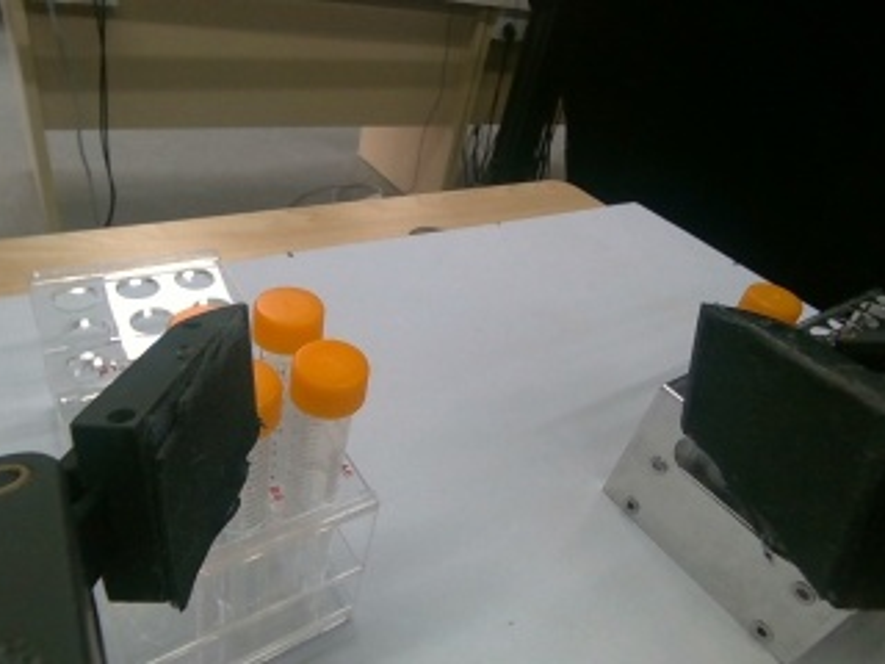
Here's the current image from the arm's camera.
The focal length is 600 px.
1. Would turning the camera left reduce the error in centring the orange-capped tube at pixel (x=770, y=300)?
no
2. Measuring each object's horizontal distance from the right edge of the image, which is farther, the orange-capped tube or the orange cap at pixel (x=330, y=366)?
the orange cap
